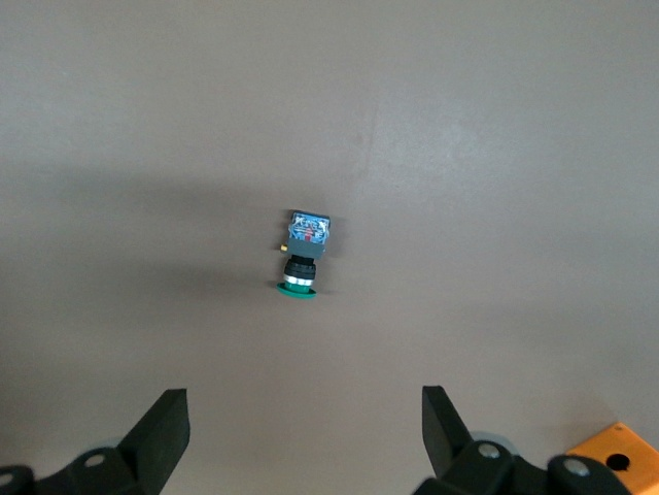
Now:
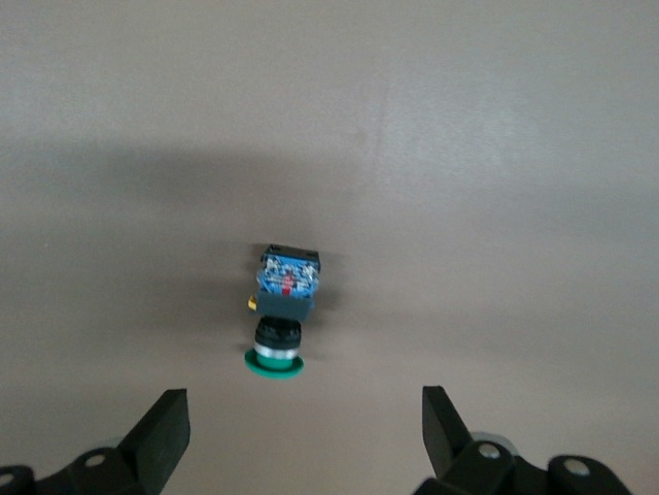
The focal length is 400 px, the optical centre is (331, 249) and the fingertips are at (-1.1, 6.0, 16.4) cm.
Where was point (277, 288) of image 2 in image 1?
[302, 235]
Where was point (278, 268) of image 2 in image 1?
[303, 222]
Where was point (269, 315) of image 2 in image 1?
[295, 254]
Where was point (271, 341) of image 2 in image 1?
[296, 272]
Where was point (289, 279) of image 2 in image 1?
[310, 229]
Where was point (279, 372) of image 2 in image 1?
[301, 294]
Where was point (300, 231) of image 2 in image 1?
[316, 201]
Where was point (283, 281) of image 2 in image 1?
[306, 230]
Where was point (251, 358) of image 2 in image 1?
[281, 284]
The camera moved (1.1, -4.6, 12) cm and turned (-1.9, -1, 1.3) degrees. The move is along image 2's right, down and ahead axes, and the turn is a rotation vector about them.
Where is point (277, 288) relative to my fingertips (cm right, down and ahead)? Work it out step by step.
In image 1: (302, 235)
Lens distortion: small
Corrected for the turn = (302, 235) rotated by (1.9, 1, -1.3) degrees = (309, 222)
Parallax in y = 222 - 288 = -66 px
Pixels from centre = 222 - 249 = -27 px
Depth = (focal length × move down - pixels from centre × move ahead) / parallax = (400 × (-4.6) - (-27) × 12) / (-66) = (-1840 - (-324)) / (-66) = -1516 / (-66) = 23.0 cm
Right of the camera = (x - centre x) × depth / focal length = (277 - 331) × 23.0 / 400 = -3.1 cm
Down from the camera = (y - centre y) × depth / focal length = (288 - 249) × 23.0 / 400 = 2.2 cm
From the fingertips = (right, down, depth) - fingertips = (-3.1, 2.2, 23.0) - (-1.1, 6.0, 16.4) = (-2.0, -3.8, 6.6) cm
Would the fingertips close on that exact spot? no
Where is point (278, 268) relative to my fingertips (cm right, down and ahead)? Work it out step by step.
In image 1: (303, 222)
Lens distortion: small
Corrected for the turn = (303, 222) rotated by (1.9, 1, -1.3) degrees = (309, 209)
Parallax in y = 209 - 268 = -59 px
Pixels from centre = 209 - 249 = -40 px
Depth = (focal length × move down - pixels from centre × move ahead) / parallax = (400 × (-4.6) - (-40) × 12) / (-59) = (-1840 - (-480)) / (-59) = -1360 / (-59) = 23.1 cm
Right of the camera = (x - centre x) × depth / focal length = (278 - 331) × 23.1 / 400 = -3.1 cm
Down from the camera = (y - centre y) × depth / focal length = (268 - 249) × 23.1 / 400 = 1.1 cm
From the fingertips = (right, down, depth) - fingertips = (-3.1, 1.1, 23.1) - (-1.1, 6.0, 16.4) = (-2.0, -4.9, 6.7) cm
Would the fingertips close on that exact spot? no
